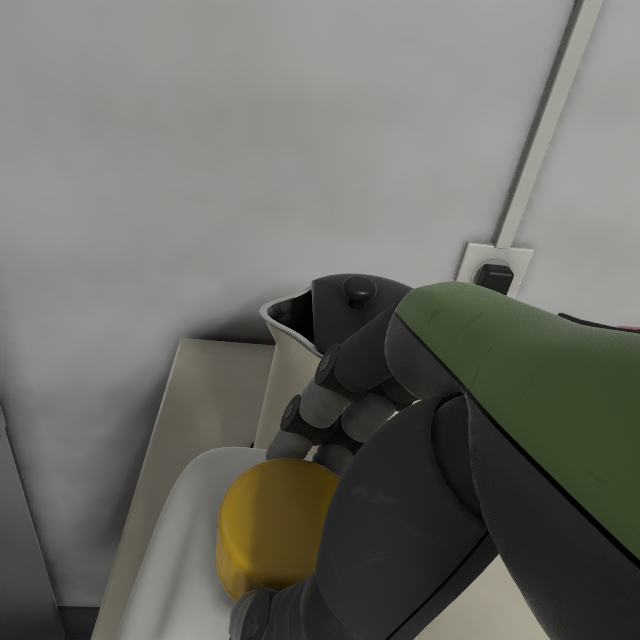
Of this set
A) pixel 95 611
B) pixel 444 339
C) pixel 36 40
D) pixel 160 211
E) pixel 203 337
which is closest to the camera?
pixel 444 339

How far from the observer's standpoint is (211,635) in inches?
6.67

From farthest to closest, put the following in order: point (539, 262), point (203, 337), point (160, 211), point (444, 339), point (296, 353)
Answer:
point (203, 337)
point (539, 262)
point (160, 211)
point (296, 353)
point (444, 339)

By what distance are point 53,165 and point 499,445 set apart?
0.600 metres

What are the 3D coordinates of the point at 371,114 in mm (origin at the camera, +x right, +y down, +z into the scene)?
(53, -213, 537)

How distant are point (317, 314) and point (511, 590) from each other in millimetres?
302

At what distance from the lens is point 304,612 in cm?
10.6

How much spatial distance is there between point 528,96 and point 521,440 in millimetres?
558

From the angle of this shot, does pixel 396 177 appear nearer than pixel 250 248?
Yes

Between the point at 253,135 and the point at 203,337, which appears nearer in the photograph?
the point at 253,135

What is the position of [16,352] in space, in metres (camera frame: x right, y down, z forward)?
(-0.404, 0.043, 0.692)

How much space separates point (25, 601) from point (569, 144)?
1.047m

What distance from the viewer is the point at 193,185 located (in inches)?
22.53

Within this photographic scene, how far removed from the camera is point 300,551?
15.7cm

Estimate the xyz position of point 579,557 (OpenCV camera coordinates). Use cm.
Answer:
(2.9, 2.6, 5.8)

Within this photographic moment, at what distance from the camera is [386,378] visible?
0.532ft

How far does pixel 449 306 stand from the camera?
11.3 centimetres

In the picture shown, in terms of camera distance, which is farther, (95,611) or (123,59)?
(95,611)

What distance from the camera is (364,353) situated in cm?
15.6

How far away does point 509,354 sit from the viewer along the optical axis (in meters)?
0.083

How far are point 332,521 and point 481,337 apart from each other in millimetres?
44

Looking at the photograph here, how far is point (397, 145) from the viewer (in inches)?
21.92

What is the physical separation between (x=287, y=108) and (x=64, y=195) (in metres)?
0.264
